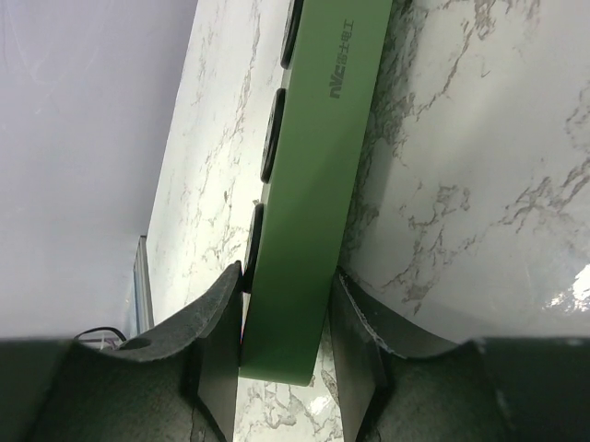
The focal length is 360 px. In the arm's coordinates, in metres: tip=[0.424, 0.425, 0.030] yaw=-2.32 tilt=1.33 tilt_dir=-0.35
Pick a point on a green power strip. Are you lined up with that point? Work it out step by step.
Green power strip: pixel (333, 45)
Going straight down, the gripper lands at: (327, 274)
Offset right in the picture ≈ 0.050 m
Offset up in the picture ≈ 0.068 m
Picture right, in the arm's axes = (cos(yaw), sin(yaw)) = (cos(-2.32), sin(-2.32)) = (-0.681, -0.732)
Picture up, in the arm's axes = (-sin(yaw), cos(yaw)) = (0.732, -0.681)
Move = offset right × picture right + offset up × picture up = 0.050 × (-0.681, -0.732) + 0.068 × (0.732, -0.681) = (0.016, -0.083) m
Goal = tip + move = (0.424, 0.425) + (0.016, -0.083) = (0.440, 0.342) m
Distance to move = √(0.016² + (-0.083)²) = 0.085 m
Lined up (within 0.02 m)? 0.085 ≥ 0.02, so no
